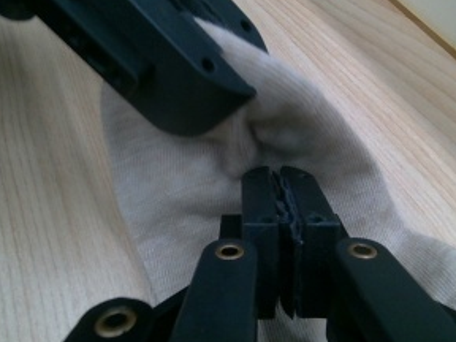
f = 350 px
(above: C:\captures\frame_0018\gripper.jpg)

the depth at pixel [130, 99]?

2.8 in

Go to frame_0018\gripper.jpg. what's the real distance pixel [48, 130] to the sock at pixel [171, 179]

2.8 in

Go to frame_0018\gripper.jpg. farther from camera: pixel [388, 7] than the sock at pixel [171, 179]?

yes

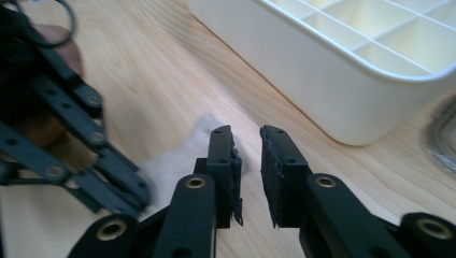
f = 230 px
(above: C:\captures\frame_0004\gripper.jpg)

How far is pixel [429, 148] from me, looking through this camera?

7.0 in

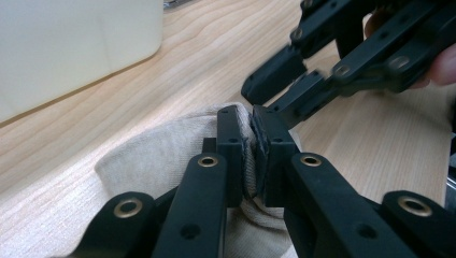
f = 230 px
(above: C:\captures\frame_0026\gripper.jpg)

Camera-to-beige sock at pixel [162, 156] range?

3.6 in

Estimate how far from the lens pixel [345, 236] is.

1.7 in

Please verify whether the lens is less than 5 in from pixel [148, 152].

yes

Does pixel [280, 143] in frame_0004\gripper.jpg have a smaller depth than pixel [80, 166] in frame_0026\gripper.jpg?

yes

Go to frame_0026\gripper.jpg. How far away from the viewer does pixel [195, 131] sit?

3.6 in

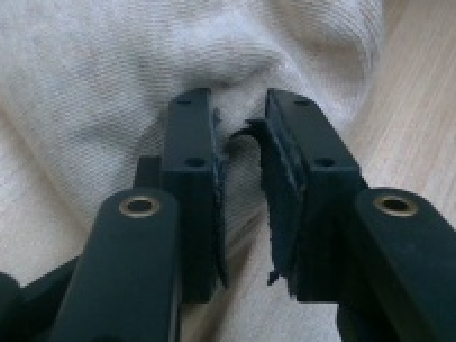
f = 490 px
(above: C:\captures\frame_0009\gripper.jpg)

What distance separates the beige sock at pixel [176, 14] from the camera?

3.6 in

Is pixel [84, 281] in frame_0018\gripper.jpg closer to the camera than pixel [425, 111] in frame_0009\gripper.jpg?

yes

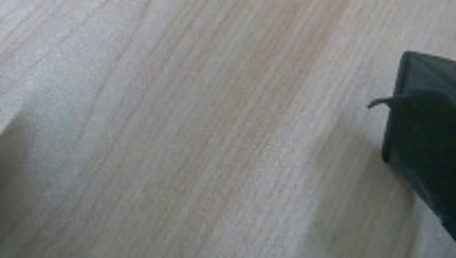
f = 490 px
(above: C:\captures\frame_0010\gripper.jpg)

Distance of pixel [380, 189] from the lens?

4.1 in

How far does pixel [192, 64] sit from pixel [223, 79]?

0.3 in

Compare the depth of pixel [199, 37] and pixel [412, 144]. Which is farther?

pixel [199, 37]

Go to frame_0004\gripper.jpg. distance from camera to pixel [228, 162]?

3.0 in

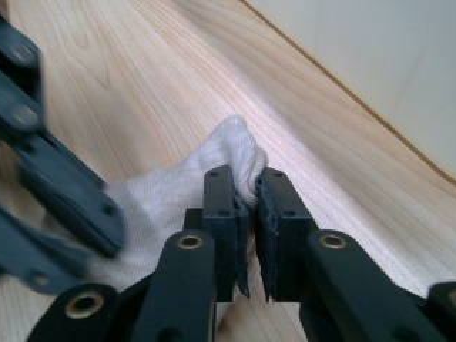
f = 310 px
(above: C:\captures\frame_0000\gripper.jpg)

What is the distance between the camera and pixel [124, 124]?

6.7 in

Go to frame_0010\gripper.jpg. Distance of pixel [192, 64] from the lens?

4.3 in

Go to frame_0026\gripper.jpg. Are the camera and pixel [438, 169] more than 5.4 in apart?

yes

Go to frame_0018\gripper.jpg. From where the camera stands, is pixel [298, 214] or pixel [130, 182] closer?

pixel [298, 214]

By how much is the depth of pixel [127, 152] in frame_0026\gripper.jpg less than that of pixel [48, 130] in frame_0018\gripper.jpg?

1.6 in

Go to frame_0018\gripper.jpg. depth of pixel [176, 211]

3.8 in

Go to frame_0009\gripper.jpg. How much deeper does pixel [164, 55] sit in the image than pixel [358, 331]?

0.8 in

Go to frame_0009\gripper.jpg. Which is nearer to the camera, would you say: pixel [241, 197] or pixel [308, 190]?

pixel [308, 190]

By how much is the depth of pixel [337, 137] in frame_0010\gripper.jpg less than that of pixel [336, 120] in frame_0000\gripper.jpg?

2.1 in

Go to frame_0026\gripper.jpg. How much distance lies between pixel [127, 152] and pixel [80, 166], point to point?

1.9 in

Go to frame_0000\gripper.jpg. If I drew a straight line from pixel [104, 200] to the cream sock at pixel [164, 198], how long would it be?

0.7 in

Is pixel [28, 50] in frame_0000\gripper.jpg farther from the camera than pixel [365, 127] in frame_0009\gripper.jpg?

no

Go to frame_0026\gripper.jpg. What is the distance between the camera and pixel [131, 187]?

3.7 in

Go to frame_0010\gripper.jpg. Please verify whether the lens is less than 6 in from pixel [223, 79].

yes

